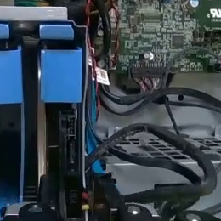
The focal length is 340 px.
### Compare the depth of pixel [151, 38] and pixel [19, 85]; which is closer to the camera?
Pixel [19, 85].

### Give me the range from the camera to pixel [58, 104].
6.8 in.

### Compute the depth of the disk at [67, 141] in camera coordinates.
6.9 in.

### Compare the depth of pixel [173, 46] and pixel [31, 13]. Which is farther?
Pixel [173, 46].

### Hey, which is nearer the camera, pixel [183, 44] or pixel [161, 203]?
Pixel [161, 203].

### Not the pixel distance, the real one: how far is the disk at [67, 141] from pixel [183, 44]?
7.4 in.

